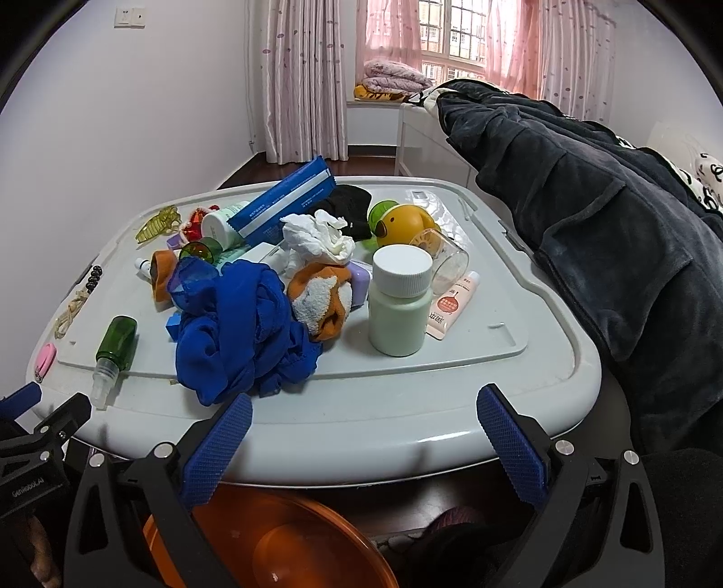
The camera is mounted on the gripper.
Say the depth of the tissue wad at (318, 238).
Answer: ~19.0 cm.
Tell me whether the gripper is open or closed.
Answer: The gripper is open.
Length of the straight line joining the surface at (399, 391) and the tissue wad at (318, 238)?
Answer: ~11.9 cm.
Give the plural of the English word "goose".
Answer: Geese
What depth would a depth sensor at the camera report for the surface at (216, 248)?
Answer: ~24.8 cm.
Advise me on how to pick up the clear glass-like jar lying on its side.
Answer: Grip it gently around its sides
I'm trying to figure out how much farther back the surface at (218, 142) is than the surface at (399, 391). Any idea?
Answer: ~95.6 cm.
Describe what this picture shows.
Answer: A gripper faces a white table piled with assorted small items, including a blue cloth, a white-capped bottle and a green bottle, in a room with pink curtains and a dark grey blanket to the right.
